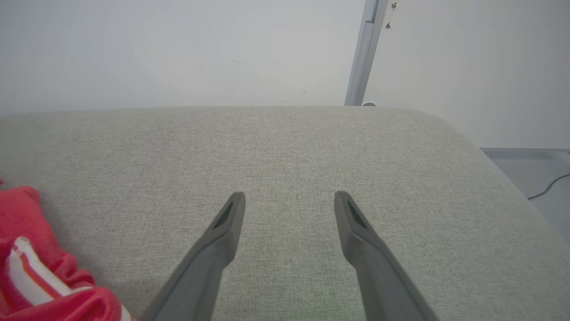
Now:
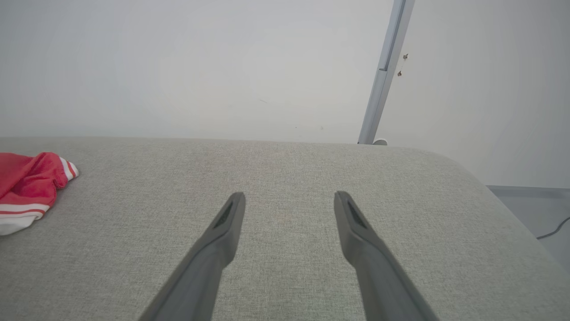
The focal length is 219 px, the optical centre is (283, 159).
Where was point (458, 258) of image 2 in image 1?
[440, 220]
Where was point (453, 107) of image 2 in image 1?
[446, 63]
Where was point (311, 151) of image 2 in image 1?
[289, 114]
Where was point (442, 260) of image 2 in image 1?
[423, 223]
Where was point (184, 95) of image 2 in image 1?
[150, 60]
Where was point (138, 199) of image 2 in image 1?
[90, 173]
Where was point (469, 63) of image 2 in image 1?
[464, 12]
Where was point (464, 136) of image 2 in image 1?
[456, 95]
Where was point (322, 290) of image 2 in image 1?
[288, 260]
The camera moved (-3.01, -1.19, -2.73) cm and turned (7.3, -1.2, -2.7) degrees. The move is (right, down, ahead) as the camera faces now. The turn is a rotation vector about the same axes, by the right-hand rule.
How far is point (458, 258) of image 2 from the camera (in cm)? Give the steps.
Same point in image 1: (440, 220)
Lens distortion: small
Without the rotation = (440, 220) rotated by (-7.3, 1.2, 2.7) degrees = (451, 261)
Disparity in x = 451 - 458 = -7 px, too small to triangulate
Depth ≈ 21.9 cm
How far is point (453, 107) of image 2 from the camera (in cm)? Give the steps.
Same point in image 1: (446, 63)
Lens distortion: small
Without the rotation = (446, 63) rotated by (-7.3, 1.2, 2.7) degrees = (449, 101)
Disparity in y = 101 - 107 = -6 px, too small to triangulate
Depth ≈ 57.0 cm
